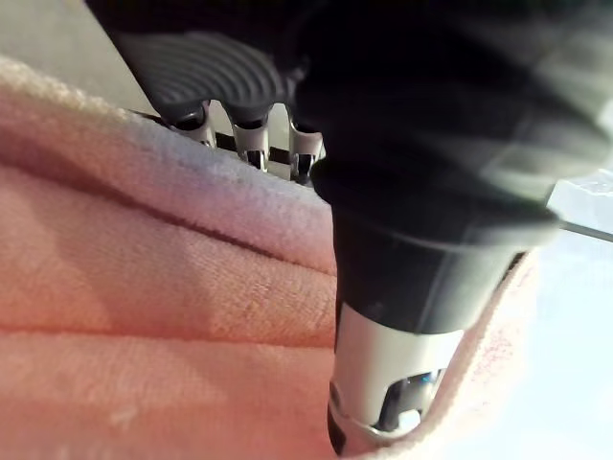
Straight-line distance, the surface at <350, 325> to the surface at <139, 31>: 8.8 cm.
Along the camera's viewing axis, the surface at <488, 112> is 4.5 cm out.
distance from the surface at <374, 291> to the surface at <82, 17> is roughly 16.9 cm
